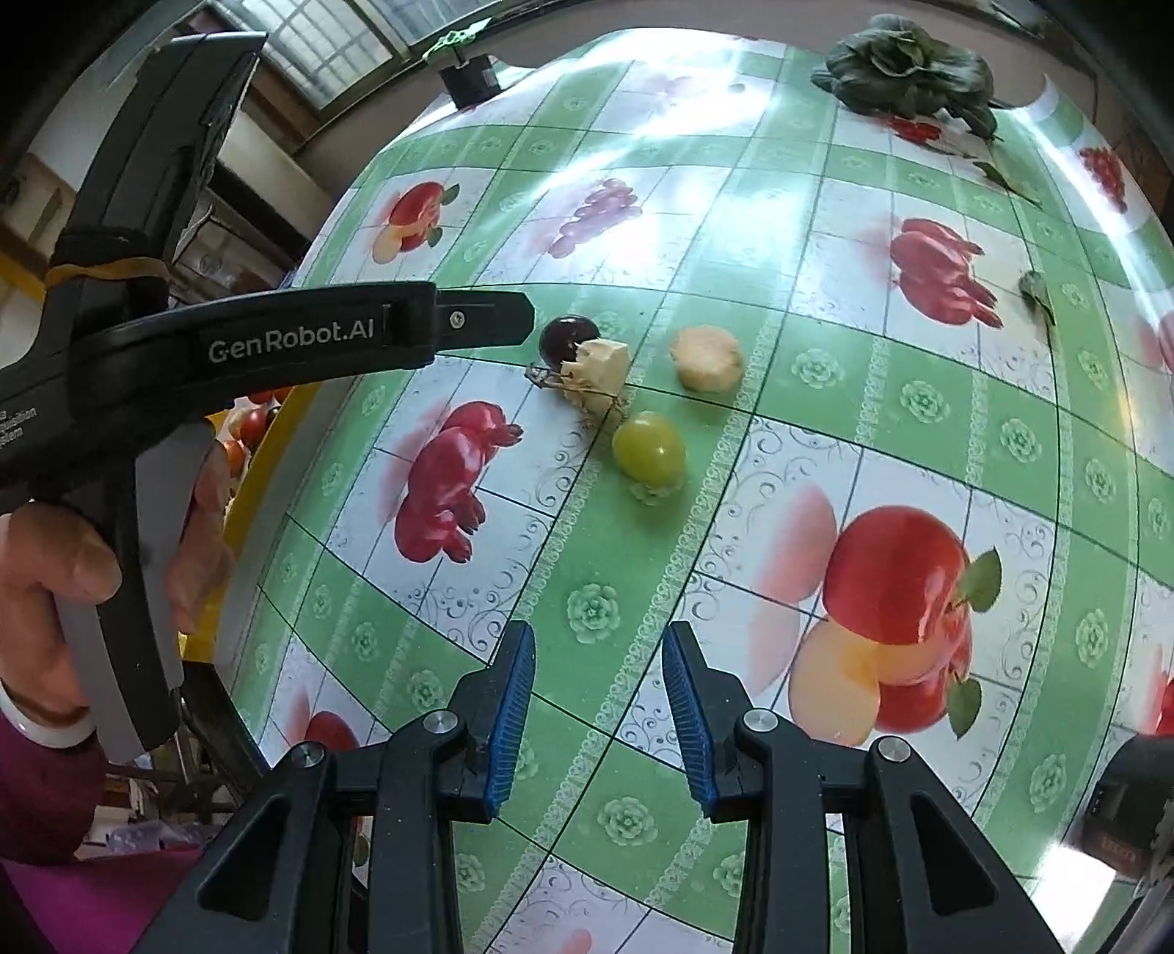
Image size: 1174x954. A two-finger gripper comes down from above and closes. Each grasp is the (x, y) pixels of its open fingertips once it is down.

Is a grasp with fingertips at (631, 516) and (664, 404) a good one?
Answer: Yes

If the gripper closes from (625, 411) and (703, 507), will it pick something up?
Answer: No

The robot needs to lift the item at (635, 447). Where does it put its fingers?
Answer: [[602, 489], [707, 432]]

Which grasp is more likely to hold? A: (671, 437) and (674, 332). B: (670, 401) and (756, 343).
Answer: B

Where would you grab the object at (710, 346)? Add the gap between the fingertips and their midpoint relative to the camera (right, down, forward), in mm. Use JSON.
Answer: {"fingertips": [[658, 372], [759, 357]], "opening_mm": 45, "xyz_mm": [50, -67, 180]}

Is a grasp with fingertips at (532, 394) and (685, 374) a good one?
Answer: Yes

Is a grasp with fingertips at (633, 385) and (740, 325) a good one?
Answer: No

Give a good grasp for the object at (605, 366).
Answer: [[551, 420], [660, 356]]

